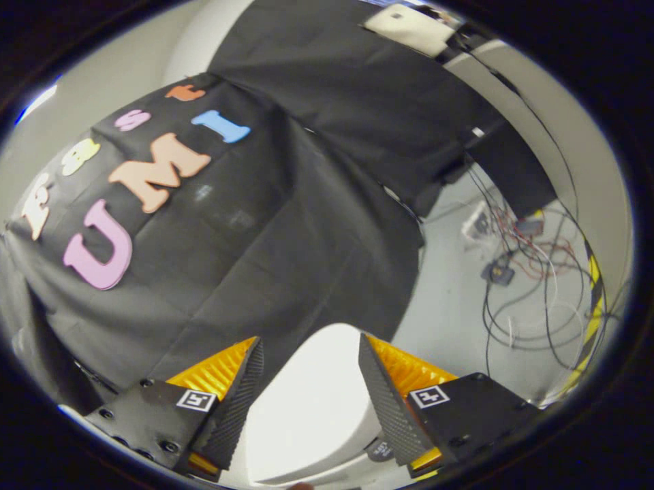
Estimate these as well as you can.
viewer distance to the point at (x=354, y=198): 96.6 centimeters
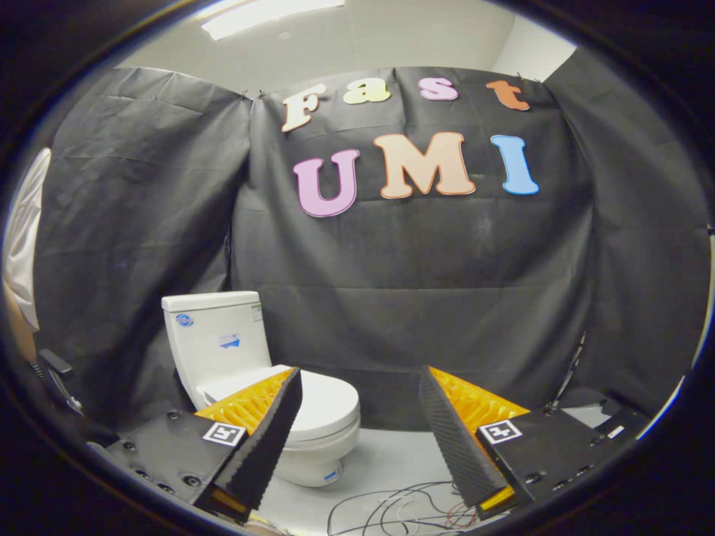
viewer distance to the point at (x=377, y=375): 87.7 centimeters
